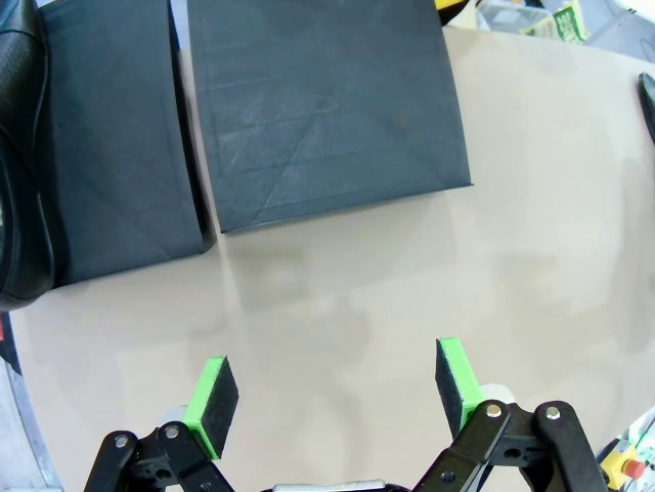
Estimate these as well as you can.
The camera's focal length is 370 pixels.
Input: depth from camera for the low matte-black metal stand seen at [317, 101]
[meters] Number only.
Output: 0.269
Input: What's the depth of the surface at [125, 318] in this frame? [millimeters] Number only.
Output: 307
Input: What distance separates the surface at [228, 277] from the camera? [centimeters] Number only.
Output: 32.6
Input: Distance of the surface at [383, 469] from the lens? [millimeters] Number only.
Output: 328
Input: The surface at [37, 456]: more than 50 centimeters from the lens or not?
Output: yep
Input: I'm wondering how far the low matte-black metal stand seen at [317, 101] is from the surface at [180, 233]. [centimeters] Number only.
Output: 14.3
